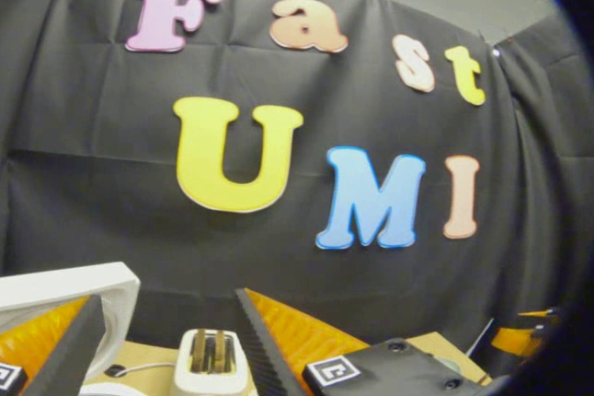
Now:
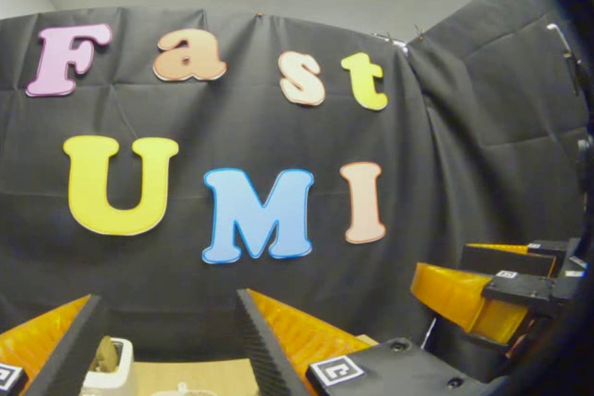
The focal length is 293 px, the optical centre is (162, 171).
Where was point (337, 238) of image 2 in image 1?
[437, 232]
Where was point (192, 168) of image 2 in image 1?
[312, 143]
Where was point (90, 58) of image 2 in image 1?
[200, 16]
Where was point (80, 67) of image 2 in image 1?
[189, 24]
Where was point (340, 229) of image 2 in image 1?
[440, 223]
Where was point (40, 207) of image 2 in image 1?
[139, 175]
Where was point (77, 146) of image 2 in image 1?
[191, 108]
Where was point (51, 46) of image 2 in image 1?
[152, 1]
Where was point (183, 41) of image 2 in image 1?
[299, 10]
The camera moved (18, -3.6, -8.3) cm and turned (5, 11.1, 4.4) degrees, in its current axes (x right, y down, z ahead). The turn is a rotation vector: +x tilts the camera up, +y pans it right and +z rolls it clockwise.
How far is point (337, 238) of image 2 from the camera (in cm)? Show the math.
In image 1: (437, 232)
Lens distortion: too large to triangulate
Depth by eye ~ 85.5 cm
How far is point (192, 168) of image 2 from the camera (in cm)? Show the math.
In image 1: (312, 143)
Lens distortion: too large to triangulate
Depth by eye ~ 91.5 cm
